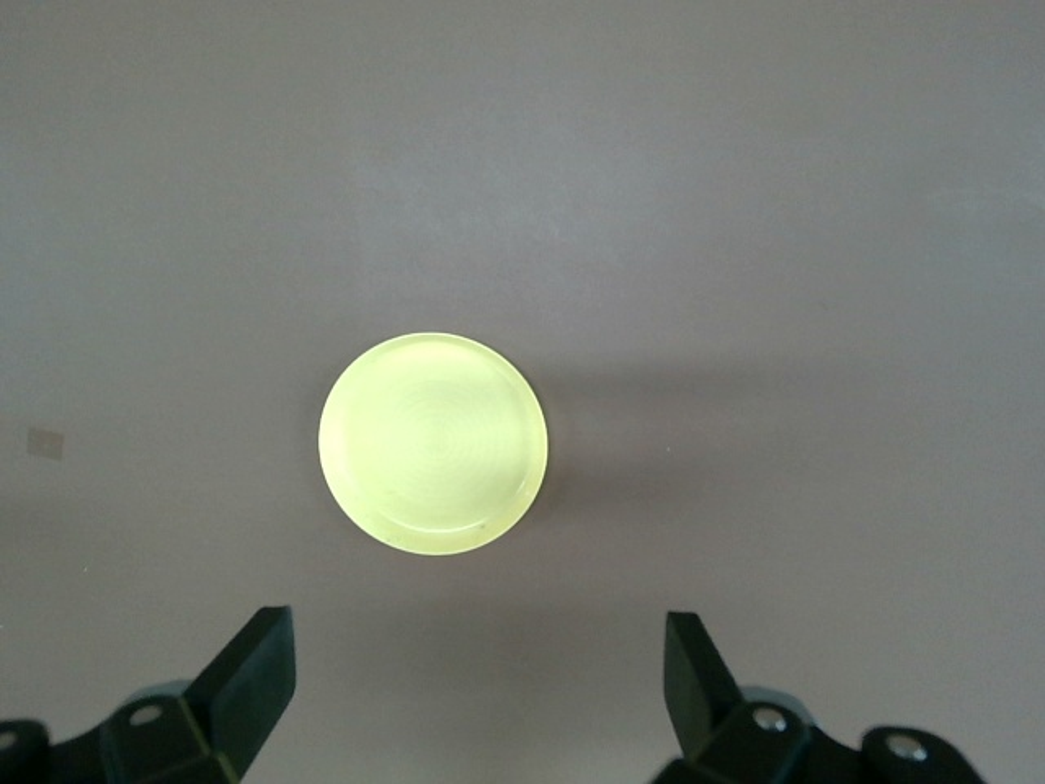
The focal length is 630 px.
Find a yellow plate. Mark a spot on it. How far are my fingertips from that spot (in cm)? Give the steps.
Where the fingertips would meet: at (485, 624), depth ≈ 16.4 cm
Yellow plate: at (433, 433), depth ≈ 52.3 cm
Forward = object depth − fingertip depth = 52.3 − 16.4 = 35.9 cm
Right of the fingertips ≈ -6.6 cm
Down from the fingertips ≈ -2.7 cm
Distance = √(forward² + right² + down²) = √(35.9² + (-6.6)² + (-2.7)²) = 36.6 cm
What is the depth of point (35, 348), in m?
0.514
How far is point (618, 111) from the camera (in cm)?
47.9
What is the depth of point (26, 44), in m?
0.477
